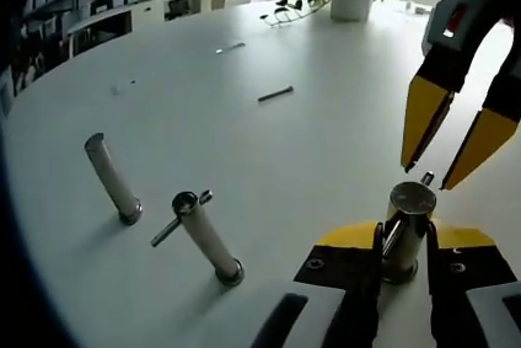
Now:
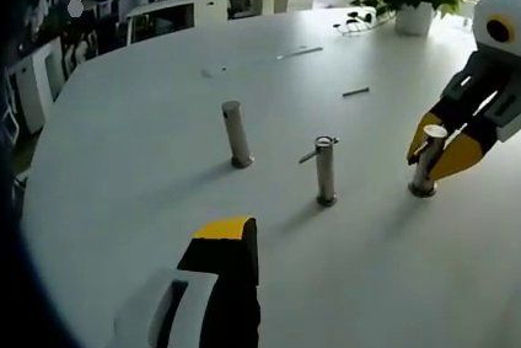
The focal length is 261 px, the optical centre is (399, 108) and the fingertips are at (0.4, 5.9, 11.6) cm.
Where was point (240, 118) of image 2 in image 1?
[106, 156]
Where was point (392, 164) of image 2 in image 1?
[322, 200]
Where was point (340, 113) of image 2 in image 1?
[253, 126]
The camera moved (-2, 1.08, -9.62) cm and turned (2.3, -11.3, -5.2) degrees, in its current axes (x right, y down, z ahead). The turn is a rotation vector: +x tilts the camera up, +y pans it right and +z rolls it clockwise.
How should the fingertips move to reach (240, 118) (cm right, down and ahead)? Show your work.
In image 1: (106, 156)
Lens distortion: too large to triangulate
Estimated depth ≈ 20.8 cm
Right of the camera ≈ -14.7 cm
Down from the camera ≈ 0.9 cm
From the fingertips = (right, down, depth) - fingertips = (-14.7, 0.9, 20.8) - (0.4, 5.9, 11.6) = (-15.1, -5.0, 9.2) cm
Would the fingertips close on that exact spot? no
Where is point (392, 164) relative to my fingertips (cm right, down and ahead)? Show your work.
In image 1: (322, 200)
Lens distortion: too large to triangulate
Estimated depth ≈ 27.3 cm
Right of the camera = (x - centre x) * depth / focal length = (392 - 399) * 27.3 / 261 = -0.7 cm
Down from the camera = (y - centre y) * depth / focal length = (164 - 108) * 27.3 / 261 = 5.9 cm
From the fingertips = (right, down, depth) - fingertips = (-0.7, 5.9, 27.3) - (0.4, 5.9, 11.6) = (-1.1, 0.0, 15.7) cm
Would the fingertips close on that exact spot? no
